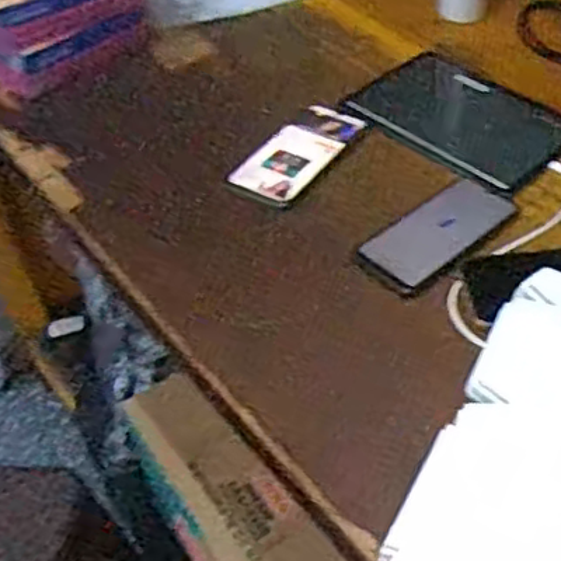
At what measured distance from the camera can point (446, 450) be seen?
0.606 m

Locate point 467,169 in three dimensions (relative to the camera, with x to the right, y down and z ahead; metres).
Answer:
(0.197, -0.118, 0.840)

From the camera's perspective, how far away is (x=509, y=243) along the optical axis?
769mm

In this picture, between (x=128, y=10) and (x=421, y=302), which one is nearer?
(x=421, y=302)

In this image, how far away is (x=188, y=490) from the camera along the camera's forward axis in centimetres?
109.5

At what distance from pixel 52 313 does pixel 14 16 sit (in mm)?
744

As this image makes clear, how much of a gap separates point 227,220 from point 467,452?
1.101 ft

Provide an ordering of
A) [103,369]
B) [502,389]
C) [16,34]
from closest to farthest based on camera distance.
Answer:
1. [502,389]
2. [16,34]
3. [103,369]

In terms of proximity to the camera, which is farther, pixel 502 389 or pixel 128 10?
pixel 128 10

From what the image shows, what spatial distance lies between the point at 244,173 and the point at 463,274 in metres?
0.250

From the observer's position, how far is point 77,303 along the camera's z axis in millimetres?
1566

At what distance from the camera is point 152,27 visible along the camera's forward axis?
103.8 cm

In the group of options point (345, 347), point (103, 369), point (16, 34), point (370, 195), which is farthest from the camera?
point (103, 369)

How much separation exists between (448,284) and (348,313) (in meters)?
0.094

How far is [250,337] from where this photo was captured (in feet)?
2.421

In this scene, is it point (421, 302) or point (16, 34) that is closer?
point (421, 302)

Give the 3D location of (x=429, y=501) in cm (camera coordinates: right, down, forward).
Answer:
(10.7, 15.6, 57.9)

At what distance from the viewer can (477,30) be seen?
41.12 inches

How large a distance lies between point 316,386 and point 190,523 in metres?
0.452

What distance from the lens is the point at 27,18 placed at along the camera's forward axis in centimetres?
93.4

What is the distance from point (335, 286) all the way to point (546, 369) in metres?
0.210

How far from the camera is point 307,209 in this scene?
82.0 centimetres

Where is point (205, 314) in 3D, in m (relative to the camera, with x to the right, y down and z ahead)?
(-0.062, 0.029, 0.751)
